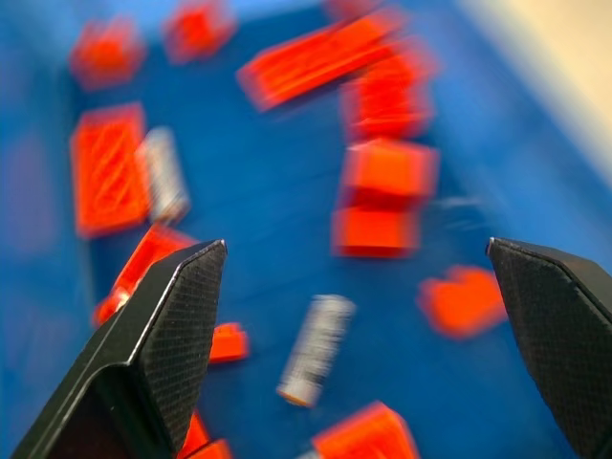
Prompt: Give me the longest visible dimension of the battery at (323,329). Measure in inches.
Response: 1.9 inches end to end.

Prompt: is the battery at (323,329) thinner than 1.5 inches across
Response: Yes.

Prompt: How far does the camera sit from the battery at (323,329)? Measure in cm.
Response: 16.2 centimetres, roughly.

